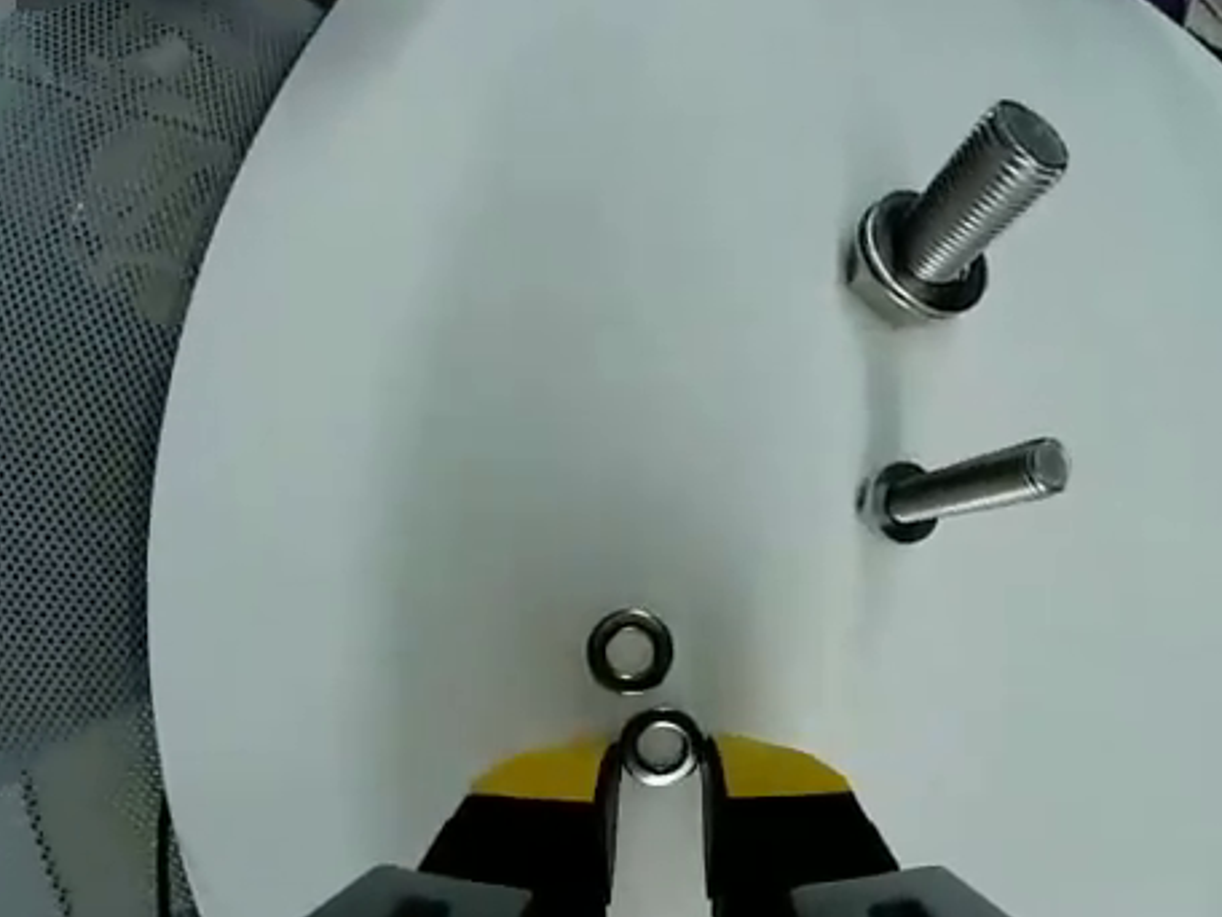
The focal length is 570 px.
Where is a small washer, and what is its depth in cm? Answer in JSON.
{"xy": [639, 623], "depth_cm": 12.5}
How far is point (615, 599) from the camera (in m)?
0.13
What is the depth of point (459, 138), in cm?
14.3
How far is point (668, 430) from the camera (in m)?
0.13
